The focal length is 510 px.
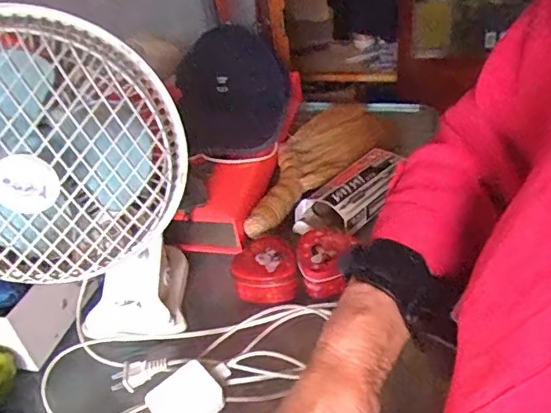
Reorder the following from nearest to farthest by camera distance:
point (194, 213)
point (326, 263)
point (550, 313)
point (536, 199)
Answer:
point (550, 313) < point (536, 199) < point (326, 263) < point (194, 213)

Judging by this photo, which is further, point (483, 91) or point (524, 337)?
point (483, 91)

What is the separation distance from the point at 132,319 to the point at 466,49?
1.174 metres

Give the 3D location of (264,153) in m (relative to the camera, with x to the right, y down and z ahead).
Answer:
(-0.015, -0.073, 0.700)

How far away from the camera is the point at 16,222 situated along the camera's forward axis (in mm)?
358

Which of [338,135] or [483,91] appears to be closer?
[483,91]

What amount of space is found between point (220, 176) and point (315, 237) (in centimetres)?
16.1

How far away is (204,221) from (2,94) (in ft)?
1.013

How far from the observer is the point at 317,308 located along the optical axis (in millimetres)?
530

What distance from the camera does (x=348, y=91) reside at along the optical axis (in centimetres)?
150.5

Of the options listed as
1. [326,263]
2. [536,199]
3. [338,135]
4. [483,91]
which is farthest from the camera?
[338,135]

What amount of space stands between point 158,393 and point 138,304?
10.7cm

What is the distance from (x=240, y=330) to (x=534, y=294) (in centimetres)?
36.4

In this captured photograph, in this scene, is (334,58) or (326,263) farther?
(334,58)

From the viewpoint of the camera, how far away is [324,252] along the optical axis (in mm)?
549

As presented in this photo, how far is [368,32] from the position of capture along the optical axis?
5.233 ft

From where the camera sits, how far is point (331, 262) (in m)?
0.533

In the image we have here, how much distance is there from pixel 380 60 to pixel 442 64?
0.161 meters

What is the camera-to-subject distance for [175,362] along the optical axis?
1.570ft

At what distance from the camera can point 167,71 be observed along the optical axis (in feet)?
3.388

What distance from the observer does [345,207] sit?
1.989 ft

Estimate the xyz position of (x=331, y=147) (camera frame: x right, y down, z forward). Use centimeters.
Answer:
(8.3, -8.9, 76.6)

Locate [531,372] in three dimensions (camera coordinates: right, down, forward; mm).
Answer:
(90, 58, 179)
